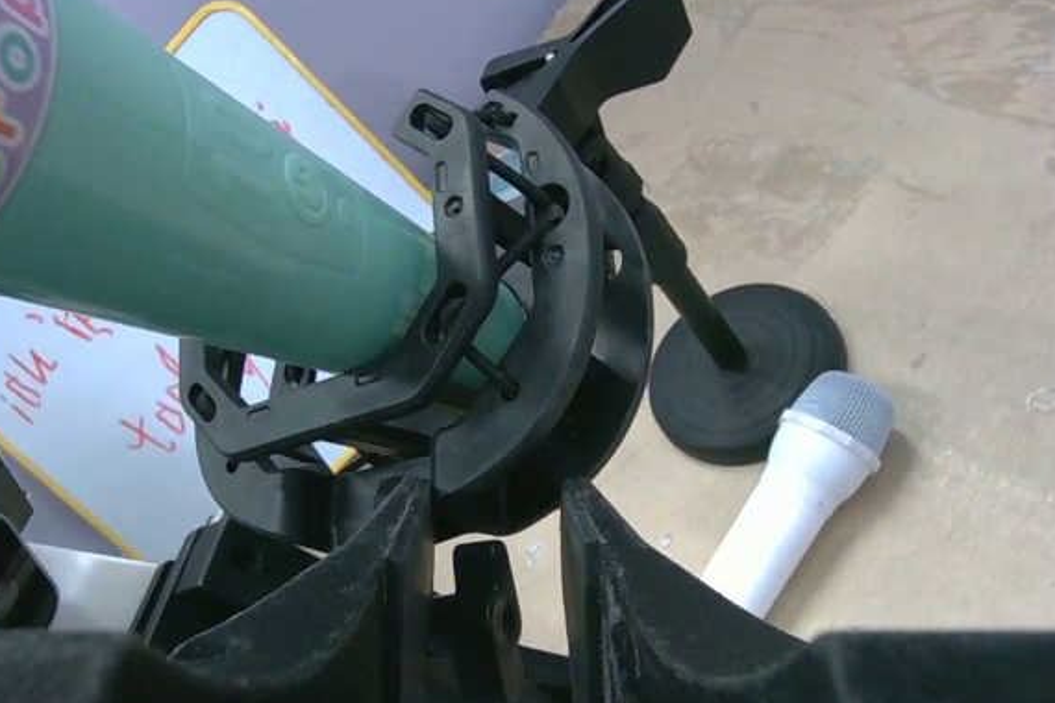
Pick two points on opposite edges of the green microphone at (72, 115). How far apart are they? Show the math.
Physical size ≈ 4.0 cm
Opposite edges: (39, 302), (92, 3)
Size in the image = √((92 - 39)² + (302 - 3)²) = 304 px
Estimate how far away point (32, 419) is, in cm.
57.1
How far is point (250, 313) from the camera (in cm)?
13.0
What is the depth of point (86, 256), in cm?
10.8
